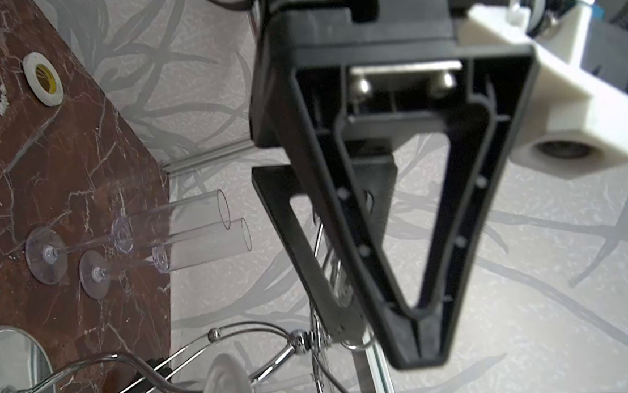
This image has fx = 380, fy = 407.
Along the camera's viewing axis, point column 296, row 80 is 3.6 inches out.
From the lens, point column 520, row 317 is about 28.6 inches away.
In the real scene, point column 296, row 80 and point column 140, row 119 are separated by 34.6 inches, point to point.
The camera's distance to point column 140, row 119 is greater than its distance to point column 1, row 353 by 20.9 inches.
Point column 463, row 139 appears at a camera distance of 4.5 inches.
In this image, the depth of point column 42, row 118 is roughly 19.6 inches.
